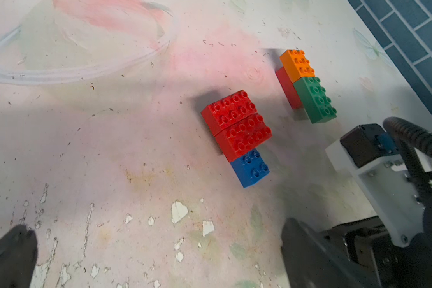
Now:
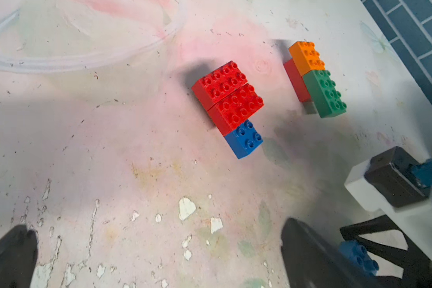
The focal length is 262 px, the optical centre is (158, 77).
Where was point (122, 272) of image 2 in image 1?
[115, 273]
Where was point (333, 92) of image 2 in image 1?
[323, 98]
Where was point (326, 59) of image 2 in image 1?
[315, 66]
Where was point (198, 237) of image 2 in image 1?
[190, 240]
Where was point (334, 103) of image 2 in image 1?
[324, 108]
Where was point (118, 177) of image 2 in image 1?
[112, 182]
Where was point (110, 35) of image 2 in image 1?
[105, 48]
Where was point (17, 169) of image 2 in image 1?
[17, 175]
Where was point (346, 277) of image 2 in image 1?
on the gripper
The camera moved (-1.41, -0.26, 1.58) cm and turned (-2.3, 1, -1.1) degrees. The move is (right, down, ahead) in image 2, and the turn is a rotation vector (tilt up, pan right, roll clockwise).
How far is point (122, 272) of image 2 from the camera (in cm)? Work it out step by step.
Match in image 1: (115, 273)
Lens distortion: small, but non-square pixels can throw off triangulation
Estimated depth ≈ 21.9 cm
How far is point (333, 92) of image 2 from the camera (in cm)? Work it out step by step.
Match in image 1: (323, 98)
Lens distortion: small
Corrected for the turn = (323, 98) rotated by (2.3, -1, 1.1) degrees = (316, 90)
Disparity in x = 316 - 333 = -17 px
Pixels from centre = 316 - 158 = 158 px
Depth = (focal length × move right - pixels from centre × move ahead) / disparity = (262 × (-1.41) - 158 × 1.58) / (-17) = (-369.42 - 249.64) / (-17) = -619.06 / (-17) = 36.4 cm
